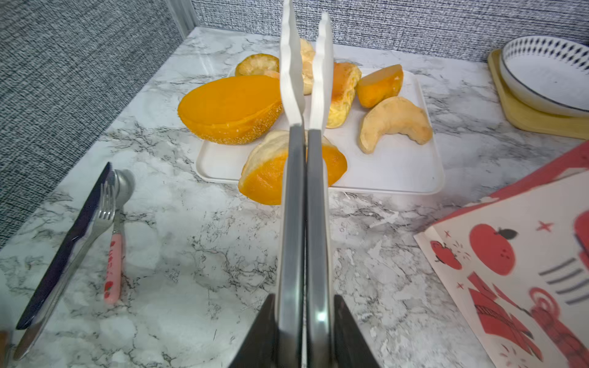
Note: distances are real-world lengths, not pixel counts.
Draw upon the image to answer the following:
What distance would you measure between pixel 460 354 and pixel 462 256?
99mm

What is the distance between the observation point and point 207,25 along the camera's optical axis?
53.5 centimetres

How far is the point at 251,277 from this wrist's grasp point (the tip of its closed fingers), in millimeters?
178

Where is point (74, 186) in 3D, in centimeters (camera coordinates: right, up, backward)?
(-34.7, 0.2, -31.4)

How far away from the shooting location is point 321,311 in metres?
0.065

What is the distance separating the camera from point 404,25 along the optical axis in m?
0.454

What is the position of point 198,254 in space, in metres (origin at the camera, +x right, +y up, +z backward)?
(-0.133, -0.081, -0.266)

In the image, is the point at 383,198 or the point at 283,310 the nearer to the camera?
the point at 283,310

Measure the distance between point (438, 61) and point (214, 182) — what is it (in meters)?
0.505

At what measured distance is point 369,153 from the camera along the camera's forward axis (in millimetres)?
326

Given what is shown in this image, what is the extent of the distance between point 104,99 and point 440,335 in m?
0.664

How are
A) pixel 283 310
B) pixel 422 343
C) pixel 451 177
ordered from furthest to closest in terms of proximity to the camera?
pixel 451 177 > pixel 422 343 > pixel 283 310

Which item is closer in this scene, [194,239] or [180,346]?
[180,346]

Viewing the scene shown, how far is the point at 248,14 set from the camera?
0.504m

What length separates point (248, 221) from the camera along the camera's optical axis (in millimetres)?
285

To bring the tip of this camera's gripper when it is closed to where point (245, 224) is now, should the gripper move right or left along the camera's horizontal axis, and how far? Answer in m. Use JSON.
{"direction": "left", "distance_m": 0.077}

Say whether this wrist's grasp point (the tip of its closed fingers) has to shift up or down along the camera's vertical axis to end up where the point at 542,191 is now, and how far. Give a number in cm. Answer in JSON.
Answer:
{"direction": "up", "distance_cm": 4.8}

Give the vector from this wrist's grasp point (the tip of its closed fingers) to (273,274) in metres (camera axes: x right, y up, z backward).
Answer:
(-0.034, -0.050, -0.159)

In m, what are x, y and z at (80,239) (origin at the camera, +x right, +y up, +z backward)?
(-0.295, -0.065, -0.274)

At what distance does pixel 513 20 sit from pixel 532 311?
53.1 centimetres

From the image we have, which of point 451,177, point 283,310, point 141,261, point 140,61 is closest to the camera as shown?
point 283,310

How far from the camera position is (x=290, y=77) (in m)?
0.109

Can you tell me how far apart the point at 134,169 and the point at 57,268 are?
14.5 cm

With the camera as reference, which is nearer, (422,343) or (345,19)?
(422,343)

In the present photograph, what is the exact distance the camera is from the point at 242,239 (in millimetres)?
274

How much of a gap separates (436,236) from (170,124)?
1.444 ft

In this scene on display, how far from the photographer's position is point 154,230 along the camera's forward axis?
0.281 m
